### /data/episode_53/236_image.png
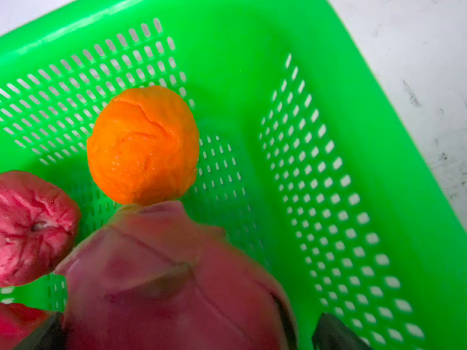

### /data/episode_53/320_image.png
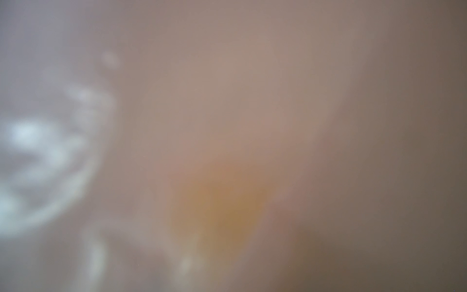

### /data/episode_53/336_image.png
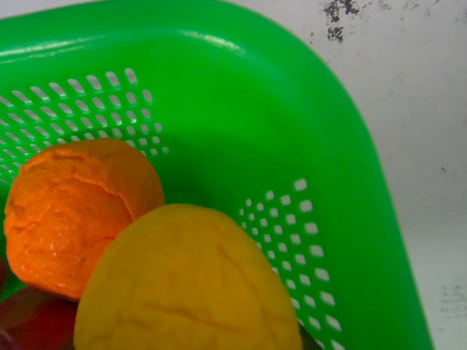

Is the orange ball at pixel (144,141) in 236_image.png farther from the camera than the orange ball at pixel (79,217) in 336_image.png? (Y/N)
Y
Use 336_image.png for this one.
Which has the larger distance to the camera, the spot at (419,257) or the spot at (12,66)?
the spot at (419,257)
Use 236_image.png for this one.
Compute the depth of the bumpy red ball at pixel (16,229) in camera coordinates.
13.3 cm
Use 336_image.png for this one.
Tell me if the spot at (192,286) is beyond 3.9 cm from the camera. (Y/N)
Y
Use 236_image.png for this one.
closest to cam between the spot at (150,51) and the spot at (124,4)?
the spot at (124,4)
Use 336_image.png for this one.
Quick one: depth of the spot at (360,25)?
20.9 cm
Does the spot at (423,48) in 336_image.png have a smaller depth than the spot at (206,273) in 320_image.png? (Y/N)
N
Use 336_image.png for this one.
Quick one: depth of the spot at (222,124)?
11.5 cm
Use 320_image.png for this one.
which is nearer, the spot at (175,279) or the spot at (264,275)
the spot at (264,275)
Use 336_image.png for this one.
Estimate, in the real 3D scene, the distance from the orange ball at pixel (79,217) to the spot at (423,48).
24.7 cm
